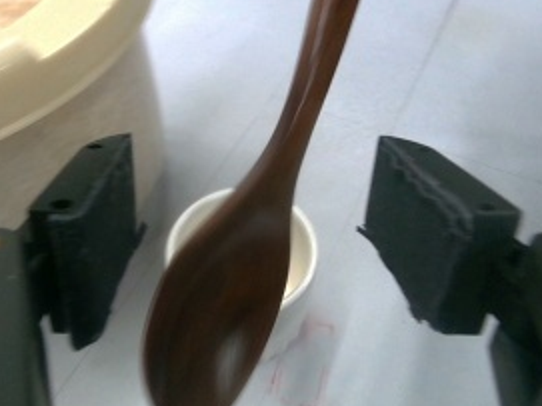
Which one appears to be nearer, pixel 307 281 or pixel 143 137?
pixel 307 281

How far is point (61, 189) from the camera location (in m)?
0.08

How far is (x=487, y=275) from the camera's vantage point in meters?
0.09

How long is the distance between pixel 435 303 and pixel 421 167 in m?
0.03

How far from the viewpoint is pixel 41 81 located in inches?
5.36

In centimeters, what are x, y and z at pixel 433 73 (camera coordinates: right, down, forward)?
(12.5, -10.1, 35.4)

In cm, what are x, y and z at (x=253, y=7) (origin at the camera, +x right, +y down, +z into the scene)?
(-1.8, -18.4, 40.9)

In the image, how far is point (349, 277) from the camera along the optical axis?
0.25 metres

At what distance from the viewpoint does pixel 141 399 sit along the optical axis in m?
0.21

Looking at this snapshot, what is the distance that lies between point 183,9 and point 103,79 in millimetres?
270

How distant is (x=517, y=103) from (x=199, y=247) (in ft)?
1.02

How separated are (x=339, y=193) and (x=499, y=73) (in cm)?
17.7

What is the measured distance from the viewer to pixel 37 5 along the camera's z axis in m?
0.15

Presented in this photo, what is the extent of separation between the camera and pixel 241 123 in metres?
0.32

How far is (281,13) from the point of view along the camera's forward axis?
1.320 ft

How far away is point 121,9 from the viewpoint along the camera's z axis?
0.15 meters

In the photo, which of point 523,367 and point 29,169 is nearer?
point 523,367

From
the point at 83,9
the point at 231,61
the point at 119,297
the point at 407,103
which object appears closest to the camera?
the point at 83,9

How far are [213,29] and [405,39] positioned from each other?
16.6 centimetres

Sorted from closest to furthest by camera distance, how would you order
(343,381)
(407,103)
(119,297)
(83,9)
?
(83,9) → (343,381) → (119,297) → (407,103)

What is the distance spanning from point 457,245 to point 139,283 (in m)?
0.20

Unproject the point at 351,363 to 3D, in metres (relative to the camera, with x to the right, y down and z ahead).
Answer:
(0.040, 0.081, 0.224)

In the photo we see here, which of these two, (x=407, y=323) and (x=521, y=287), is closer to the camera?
(x=521, y=287)
